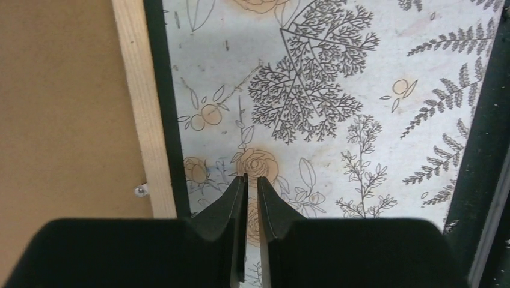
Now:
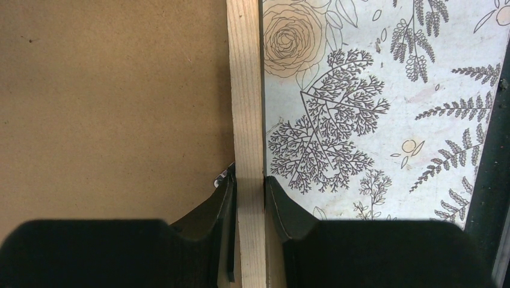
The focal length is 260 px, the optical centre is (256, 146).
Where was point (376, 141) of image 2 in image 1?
[364, 83]
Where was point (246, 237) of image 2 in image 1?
hidden
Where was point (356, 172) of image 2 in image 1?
[344, 118]
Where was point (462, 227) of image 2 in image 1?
[455, 176]
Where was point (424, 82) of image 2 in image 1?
[418, 11]
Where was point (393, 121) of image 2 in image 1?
[383, 59]
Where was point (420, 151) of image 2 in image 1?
[413, 92]
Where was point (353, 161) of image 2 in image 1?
[340, 106]
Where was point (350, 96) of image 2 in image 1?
[336, 31]
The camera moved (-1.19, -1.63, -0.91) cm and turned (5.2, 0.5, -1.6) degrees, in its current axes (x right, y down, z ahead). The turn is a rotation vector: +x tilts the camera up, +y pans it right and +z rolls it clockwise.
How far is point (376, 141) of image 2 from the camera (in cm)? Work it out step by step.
Match in image 1: (364, 83)
Lens distortion: small
Without the rotation = (364, 83) rotated by (-5.2, -0.5, 1.6) degrees = (361, 111)
Shift in y = 111 − 141 = -30 px
Pixels from centre = 111 − 146 = -35 px
Depth = (focal length × move down − pixels from centre × move ahead) ÷ shift = (260 × (-1.63) − (-35) × (-0.91)) ÷ (-30) = (-423.8 − 31.85) ÷ (-30) = -455.65 ÷ (-30) = 15.2 cm
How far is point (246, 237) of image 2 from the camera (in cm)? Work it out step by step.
Match in image 1: hidden, so can't triangulate
Depth ≈ 15.3 cm
